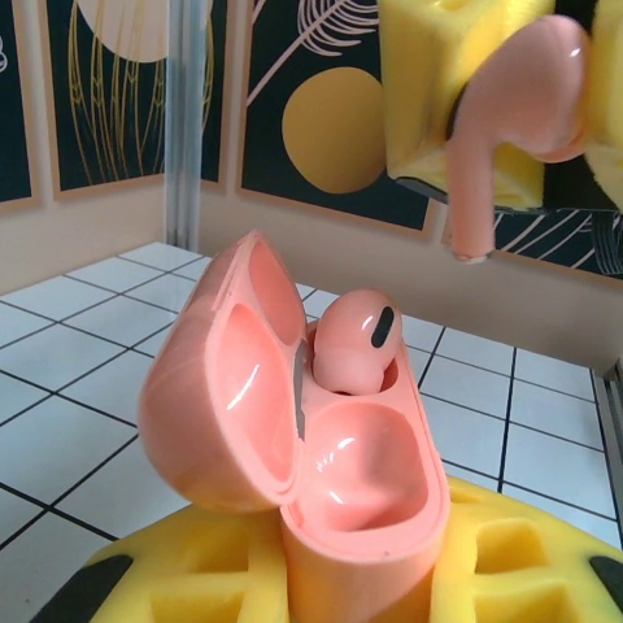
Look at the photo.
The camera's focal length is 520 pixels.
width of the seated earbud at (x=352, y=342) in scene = 1.7 cm
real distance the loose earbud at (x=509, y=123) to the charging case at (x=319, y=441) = 5.6 cm
